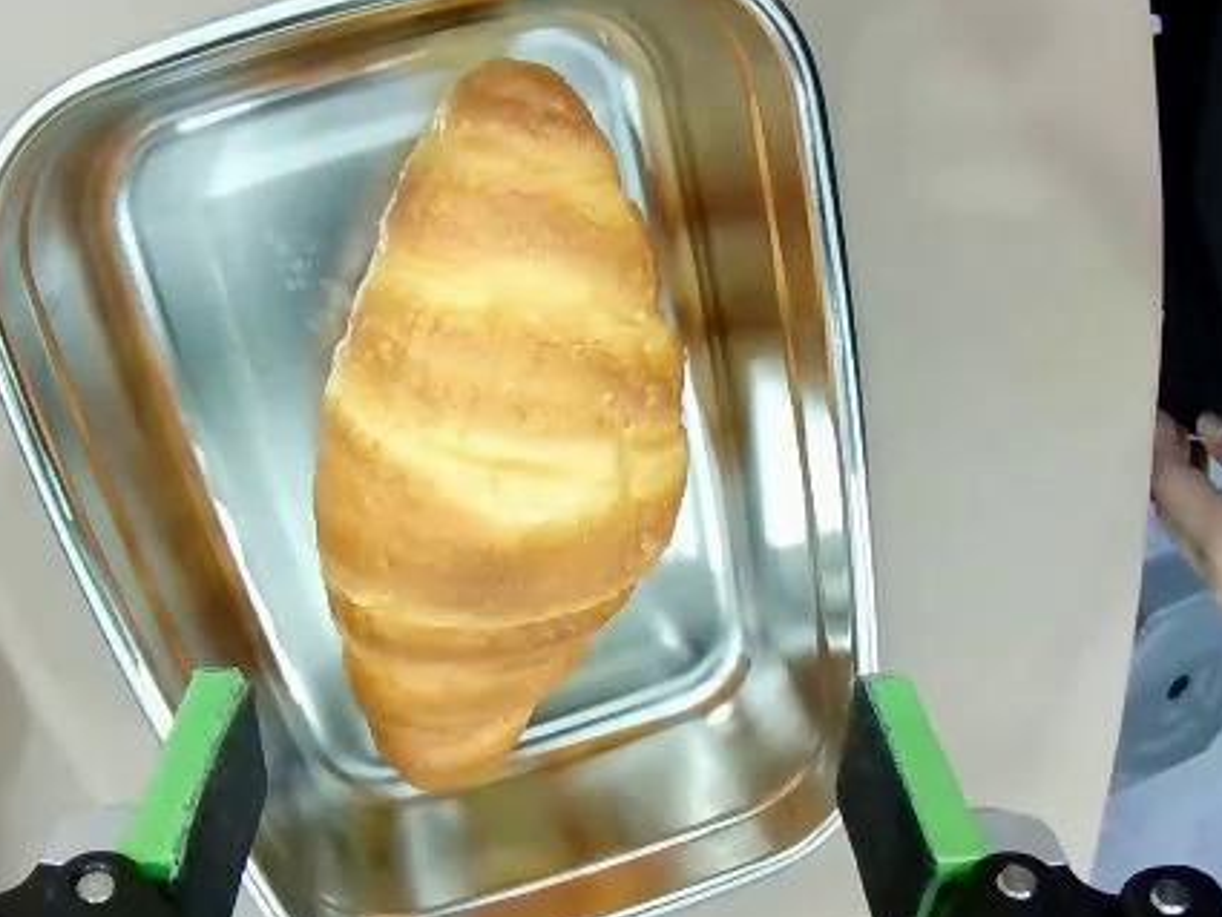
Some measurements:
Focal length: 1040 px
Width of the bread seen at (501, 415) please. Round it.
6 cm
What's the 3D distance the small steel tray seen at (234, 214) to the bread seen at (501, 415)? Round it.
7 cm
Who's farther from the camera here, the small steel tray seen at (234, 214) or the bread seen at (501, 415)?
the small steel tray
